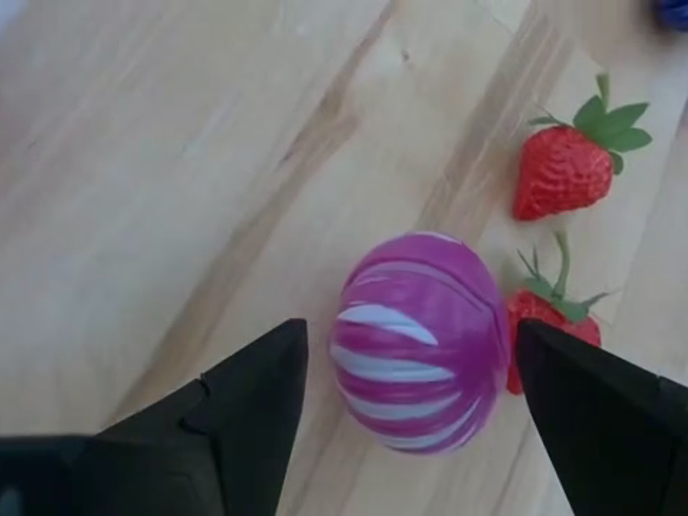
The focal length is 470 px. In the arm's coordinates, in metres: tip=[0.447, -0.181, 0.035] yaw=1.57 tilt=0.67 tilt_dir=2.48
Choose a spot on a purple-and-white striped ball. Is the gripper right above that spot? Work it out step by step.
Purple-and-white striped ball: pixel (419, 349)
Where the gripper would land: (416, 343)
Offset right in the picture ≈ -0.004 m
Offset up in the picture ≈ -0.002 m
Picture right, in the arm's axes = (cos(yaw), sin(yaw)) = (cos(1.57), sin(1.57)) = (0.001, 1.000)
Picture up, in the arm's axes = (-sin(yaw), cos(yaw)) = (-1.000, 0.001)
Move = offset right × picture right + offset up × picture up = -0.004 × (0.001, 1.000) + (-0.002) × (-1.000, 0.001) = (0.002, -0.004) m
New position = tip + move = (0.447, -0.181) + (0.002, -0.004) = (0.449, -0.185) m
Length of the move = √(0.002² + (-0.004)²) = 0.004 m
Lined up (within 0.02 m)? 0.004 < 0.02, so yes
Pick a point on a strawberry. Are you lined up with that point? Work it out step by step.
Strawberry: pixel (572, 159)
Where the gripper would land: (416, 343)
Offset right in the picture ≈ 0.065 m
Offset up in the picture ≈ 0.058 m
Picture right, in the arm's axes = (cos(yaw), sin(yaw)) = (cos(1.57), sin(1.57)) = (0.001, 1.000)
Picture up, in the arm's axes = (-sin(yaw), cos(yaw)) = (-1.000, 0.001)
Move = offset right × picture right + offset up × picture up = 0.065 × (0.001, 1.000) + 0.058 × (-1.000, 0.001) = (-0.058, 0.065) m
New position = tip + move = (0.447, -0.181) + (-0.058, 0.065) = (0.389, -0.116) m
Length of the move = √((-0.058)² + 0.065²) = 0.087 m
Lined up (within 0.02 m)? 0.087 ≥ 0.02, so no
